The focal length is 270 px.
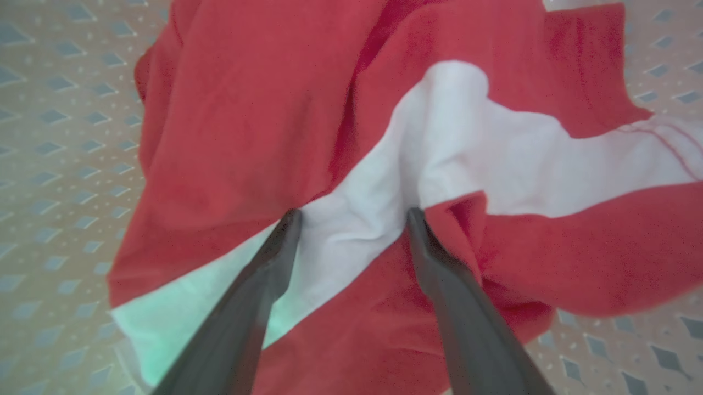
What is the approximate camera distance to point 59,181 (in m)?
0.11

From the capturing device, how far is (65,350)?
117mm

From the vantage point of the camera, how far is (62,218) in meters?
0.12

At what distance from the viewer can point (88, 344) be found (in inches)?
4.90

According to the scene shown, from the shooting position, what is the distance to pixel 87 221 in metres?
0.13

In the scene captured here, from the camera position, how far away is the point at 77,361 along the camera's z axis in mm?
117

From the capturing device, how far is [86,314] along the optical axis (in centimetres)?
12.9

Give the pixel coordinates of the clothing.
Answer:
[247,137]
